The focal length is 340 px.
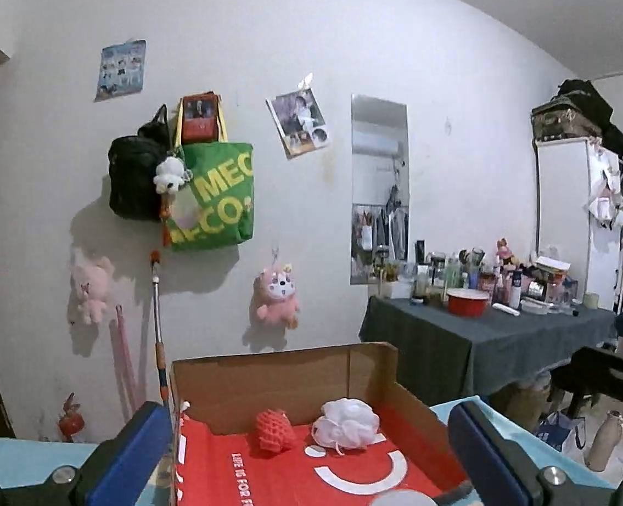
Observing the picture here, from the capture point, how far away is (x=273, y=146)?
132.7 centimetres

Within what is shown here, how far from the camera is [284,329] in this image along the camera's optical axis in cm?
138.5

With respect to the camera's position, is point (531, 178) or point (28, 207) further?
point (531, 178)

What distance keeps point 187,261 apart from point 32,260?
0.706 meters

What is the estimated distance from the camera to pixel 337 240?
1429 millimetres

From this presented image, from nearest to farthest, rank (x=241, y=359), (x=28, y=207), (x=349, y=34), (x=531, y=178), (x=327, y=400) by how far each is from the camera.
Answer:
1. (x=241, y=359)
2. (x=327, y=400)
3. (x=28, y=207)
4. (x=349, y=34)
5. (x=531, y=178)

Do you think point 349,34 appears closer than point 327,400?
No

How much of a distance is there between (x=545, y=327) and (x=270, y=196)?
45.84 inches

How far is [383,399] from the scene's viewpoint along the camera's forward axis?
21.21 inches

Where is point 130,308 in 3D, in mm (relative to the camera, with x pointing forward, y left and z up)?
(1191, 723, -199)

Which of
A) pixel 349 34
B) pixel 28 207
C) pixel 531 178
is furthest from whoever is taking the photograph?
pixel 531 178

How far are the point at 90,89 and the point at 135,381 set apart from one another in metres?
1.269

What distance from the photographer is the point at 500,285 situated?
1376 mm

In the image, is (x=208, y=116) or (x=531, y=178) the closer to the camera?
(x=208, y=116)

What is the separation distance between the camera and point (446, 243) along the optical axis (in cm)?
159.6

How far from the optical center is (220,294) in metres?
1.300

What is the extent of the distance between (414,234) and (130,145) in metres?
1.245

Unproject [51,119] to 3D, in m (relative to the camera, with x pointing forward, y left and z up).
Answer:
(1.036, 1.081, 0.626)

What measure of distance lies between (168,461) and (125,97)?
1.334 metres

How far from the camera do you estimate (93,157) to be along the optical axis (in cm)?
111.4

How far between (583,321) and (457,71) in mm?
1427

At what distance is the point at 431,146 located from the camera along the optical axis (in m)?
1.541

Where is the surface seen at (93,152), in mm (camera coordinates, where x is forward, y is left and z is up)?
(1112, 866, 444)
